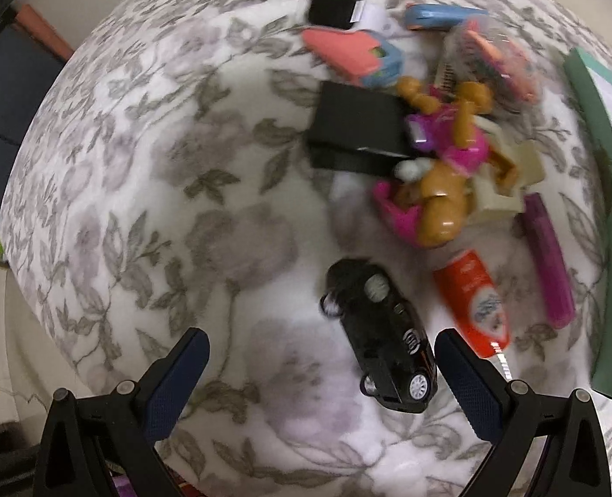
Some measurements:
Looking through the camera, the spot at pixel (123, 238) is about 158mm away.
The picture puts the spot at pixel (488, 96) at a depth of 71mm.
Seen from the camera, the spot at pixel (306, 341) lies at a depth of 128mm.
